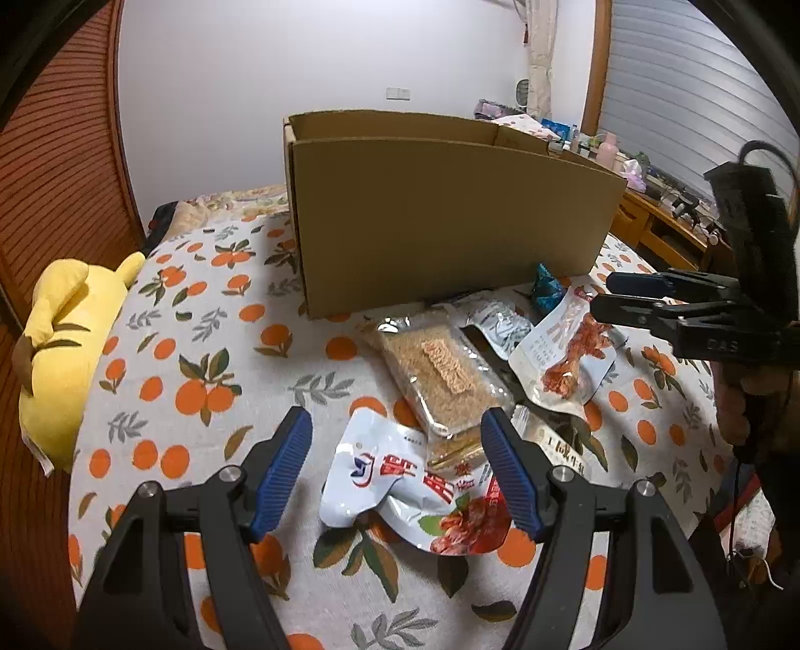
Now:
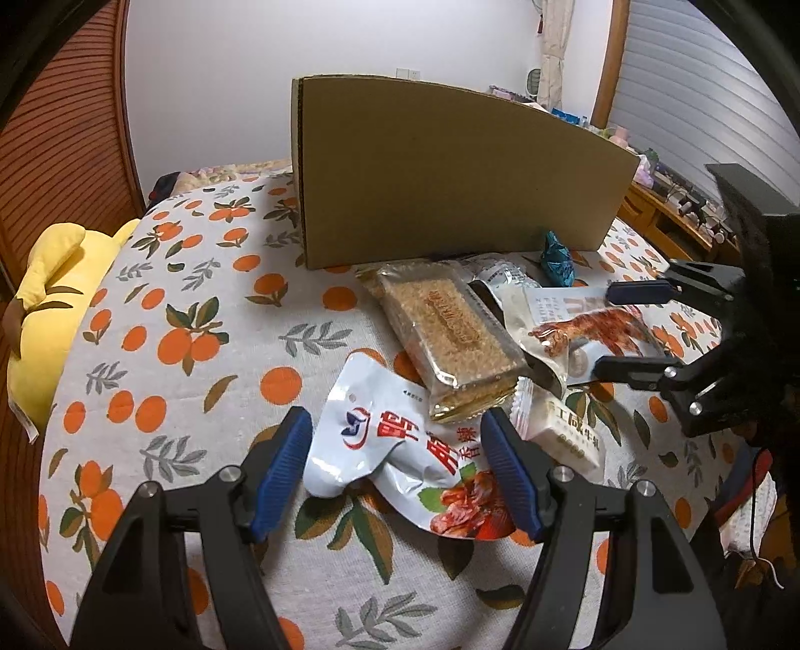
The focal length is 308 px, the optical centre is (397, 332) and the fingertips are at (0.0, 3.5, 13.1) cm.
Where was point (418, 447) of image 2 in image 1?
[415, 481]
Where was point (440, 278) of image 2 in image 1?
[435, 327]
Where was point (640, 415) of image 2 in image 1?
[628, 440]
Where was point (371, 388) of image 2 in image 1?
[374, 436]
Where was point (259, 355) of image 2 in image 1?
[271, 406]
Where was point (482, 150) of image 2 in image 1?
[470, 195]
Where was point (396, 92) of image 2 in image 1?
[385, 149]
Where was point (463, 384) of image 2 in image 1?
[455, 434]
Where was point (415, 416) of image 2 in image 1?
[414, 457]
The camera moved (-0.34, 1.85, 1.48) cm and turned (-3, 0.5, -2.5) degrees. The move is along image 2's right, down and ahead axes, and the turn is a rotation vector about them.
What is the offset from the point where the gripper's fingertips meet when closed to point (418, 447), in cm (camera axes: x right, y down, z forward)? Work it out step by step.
Same point in image 1: (415, 481)
Lens distortion: too large to triangulate
Estimated depth ≈ 10.7 cm
Right of the camera ≈ 0.7 cm
Down from the camera ≈ 4.2 cm
Offset = (right, down, depth) − fingertips = (0.7, 4.2, 10.7) − (0.0, 3.5, 13.1) = (0.7, 0.7, -2.4) cm
Between the fingers? yes
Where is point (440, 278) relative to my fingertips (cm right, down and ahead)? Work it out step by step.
Same point in image 1: (435, 327)
Lens distortion: small
Without the rotation = (435, 327) rotated by (3, -0.5, 2.5) degrees = (433, 312)
Disparity in y = 312 − 278 = 34 px
Pixels from centre = 312 − 332 = -20 px
Depth = (focal length × move down − pixels from centre × move ahead) ÷ disparity = (308 × 1.85 − (-20) × 1.48) ÷ 34 = (569.8 − (-29.6)) ÷ 34 = 599.4 ÷ 34 = 17.6 cm
Right of the camera = (x − centre x) × depth ÷ focal length = (440 − 397) × 17.6 ÷ 308 = 2.5 cm
Down from the camera = (y − centre y) × depth ÷ focal length = (278 − 332) × 17.6 ÷ 308 = -3.1 cm
Offset = (right, down, depth) − fingertips = (2.5, -3.1, 17.6) − (0.0, 3.5, 13.1) = (2.5, -6.6, 4.5) cm
Between the fingers? no
